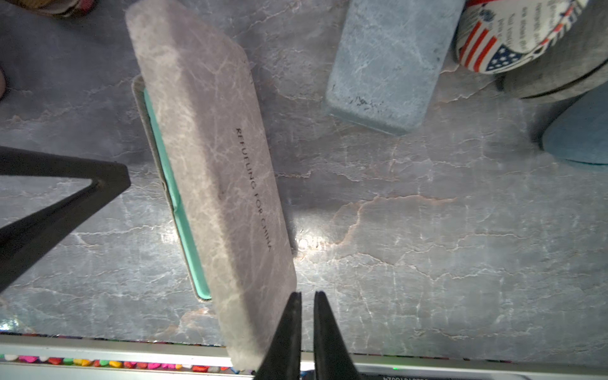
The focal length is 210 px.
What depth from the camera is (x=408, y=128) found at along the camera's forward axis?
0.452ft

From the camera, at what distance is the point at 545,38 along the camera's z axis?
4.48 inches

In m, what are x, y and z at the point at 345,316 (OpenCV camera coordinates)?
(0.036, 0.111, 0.192)

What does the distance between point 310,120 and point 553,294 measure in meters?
0.267

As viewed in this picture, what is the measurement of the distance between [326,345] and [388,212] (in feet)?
0.440

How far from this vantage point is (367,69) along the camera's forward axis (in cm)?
13.2

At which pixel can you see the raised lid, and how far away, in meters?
(213, 165), 0.089 meters

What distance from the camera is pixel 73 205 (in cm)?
11.3

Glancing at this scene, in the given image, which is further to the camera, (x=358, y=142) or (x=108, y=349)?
(x=108, y=349)

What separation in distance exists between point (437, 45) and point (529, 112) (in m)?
0.109

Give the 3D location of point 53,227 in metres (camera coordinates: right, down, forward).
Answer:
(-0.120, 0.019, 0.102)

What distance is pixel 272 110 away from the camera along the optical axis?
167 mm

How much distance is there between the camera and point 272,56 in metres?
0.161

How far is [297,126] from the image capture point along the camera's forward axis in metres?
0.169

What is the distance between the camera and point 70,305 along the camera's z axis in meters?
0.186

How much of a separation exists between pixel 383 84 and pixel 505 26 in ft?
0.236

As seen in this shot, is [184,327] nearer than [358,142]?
No

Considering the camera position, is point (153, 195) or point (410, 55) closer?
point (410, 55)
